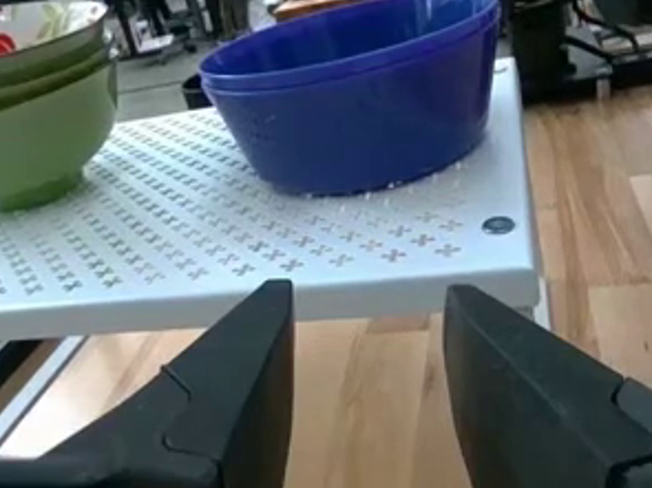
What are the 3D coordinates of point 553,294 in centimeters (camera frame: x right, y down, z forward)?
(13.1, 2.9, 41.9)

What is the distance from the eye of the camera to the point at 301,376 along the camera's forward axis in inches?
15.84

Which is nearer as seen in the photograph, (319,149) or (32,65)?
(319,149)

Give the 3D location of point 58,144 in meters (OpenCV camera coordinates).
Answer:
(-0.122, -0.045, 0.321)

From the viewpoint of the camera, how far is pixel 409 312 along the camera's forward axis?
8.00 inches

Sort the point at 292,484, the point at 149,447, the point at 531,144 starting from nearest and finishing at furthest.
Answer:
the point at 149,447
the point at 292,484
the point at 531,144

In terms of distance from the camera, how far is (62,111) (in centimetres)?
31.4

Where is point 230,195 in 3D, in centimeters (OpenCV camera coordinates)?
(-3.8, -2.0, 28.6)

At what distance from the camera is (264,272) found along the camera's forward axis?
0.718ft

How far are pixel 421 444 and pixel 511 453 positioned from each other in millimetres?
264

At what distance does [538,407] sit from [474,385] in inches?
0.71

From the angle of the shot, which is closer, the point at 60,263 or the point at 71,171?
the point at 60,263

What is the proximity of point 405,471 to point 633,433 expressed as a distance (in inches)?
10.79

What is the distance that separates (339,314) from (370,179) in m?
0.07

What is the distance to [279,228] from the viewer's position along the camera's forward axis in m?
0.25

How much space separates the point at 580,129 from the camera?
2.045ft

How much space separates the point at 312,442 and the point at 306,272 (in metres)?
0.17

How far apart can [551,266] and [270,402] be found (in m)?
0.39

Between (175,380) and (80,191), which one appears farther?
(80,191)

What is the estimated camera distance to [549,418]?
0.07 m

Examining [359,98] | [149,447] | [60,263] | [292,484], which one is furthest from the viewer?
[292,484]

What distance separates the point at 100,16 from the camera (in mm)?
328

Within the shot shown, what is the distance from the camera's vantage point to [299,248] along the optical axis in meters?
0.23
